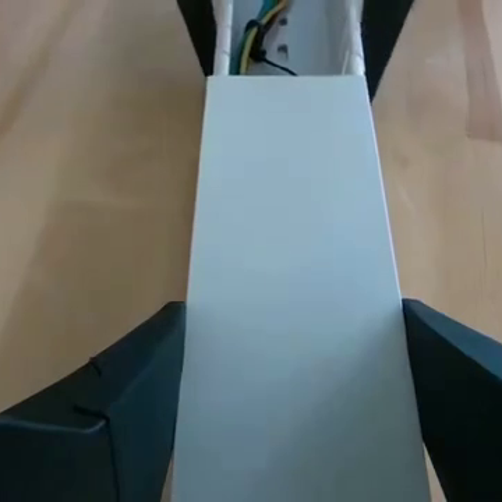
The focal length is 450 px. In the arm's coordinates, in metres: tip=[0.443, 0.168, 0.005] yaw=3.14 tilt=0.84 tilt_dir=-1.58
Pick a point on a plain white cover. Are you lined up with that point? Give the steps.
Plain white cover: at (293, 237)
Where the gripper would land if it went straight down: (309, 325)
Error right in the picture ~ -0.004 m
Error up in the picture ~ 0.021 m
Picture right, in the arm's axes = (cos(yaw), sin(yaw)) = (cos(3.14), sin(3.14)) = (-1.000, 0.002)
Picture up, in the arm's axes = (-sin(yaw), cos(yaw)) = (-0.002, -1.000)
Move = error right * picture right + error up * picture up = -0.004 * (-1.000, 0.002) + 0.021 * (-0.002, -1.000) = (0.004, -0.021) m
Goal = tip + move = (0.443, 0.168) + (0.004, -0.021) = (0.447, 0.147) m
Distance to move = sqrt(0.004**2 + (-0.021)**2) = 0.021 m
Lined up (within 0.02 m)? 0.021 >= 0.02, so no
